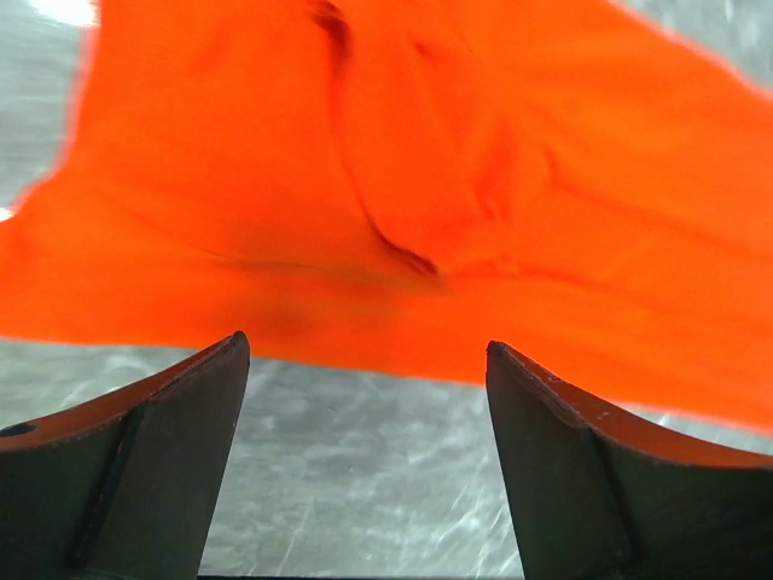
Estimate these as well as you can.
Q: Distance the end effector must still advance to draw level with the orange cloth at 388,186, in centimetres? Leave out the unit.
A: 10.2
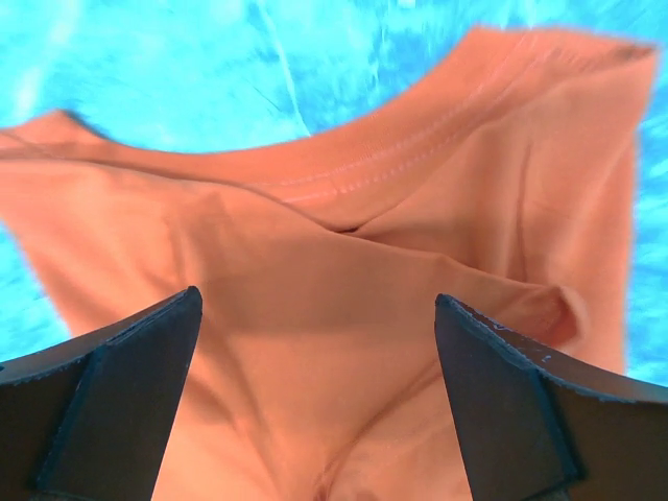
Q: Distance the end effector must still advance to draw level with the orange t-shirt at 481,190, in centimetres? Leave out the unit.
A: 4.4
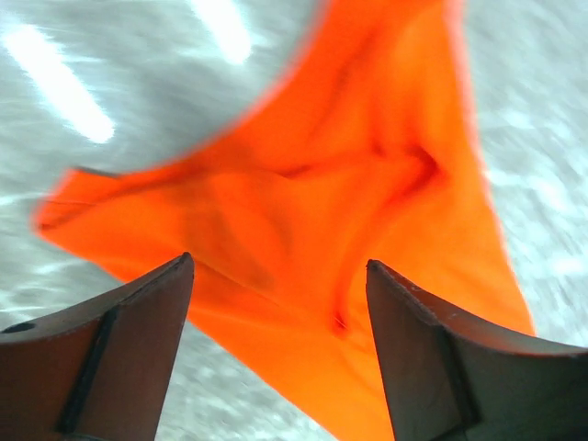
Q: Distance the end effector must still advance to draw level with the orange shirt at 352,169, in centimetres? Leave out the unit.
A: 9.3
